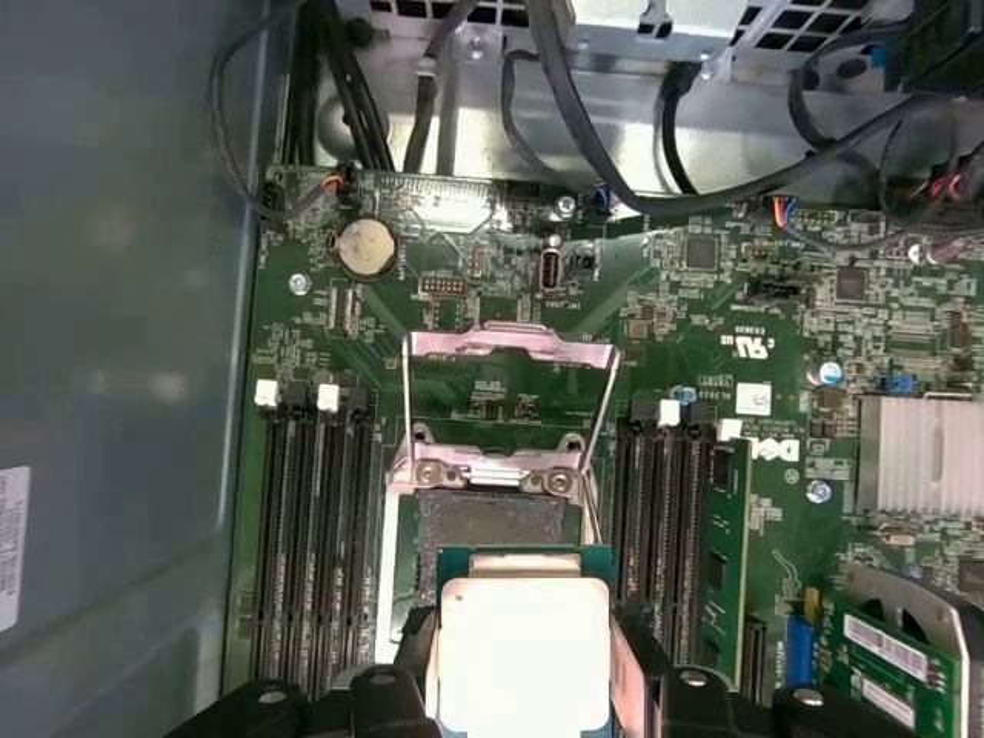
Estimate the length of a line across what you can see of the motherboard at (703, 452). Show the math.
Physical span ≈ 25.5 cm
Edges: (243, 427), (955, 466)
Apparent span = √((955 - 243)² + (466 - 427)²) = 713 px
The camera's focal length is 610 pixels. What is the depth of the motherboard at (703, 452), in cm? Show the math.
Distance = focal length · physical span / apparent span = 610 · 25.5 / 713 = 21.8 cm
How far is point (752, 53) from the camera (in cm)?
24.1
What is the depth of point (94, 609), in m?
0.139
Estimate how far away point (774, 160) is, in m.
0.244
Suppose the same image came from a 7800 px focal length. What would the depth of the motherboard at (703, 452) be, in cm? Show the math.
Distance = focal length · physical span / apparent span = 7800 · 25.5 / 713 = 279.0 cm
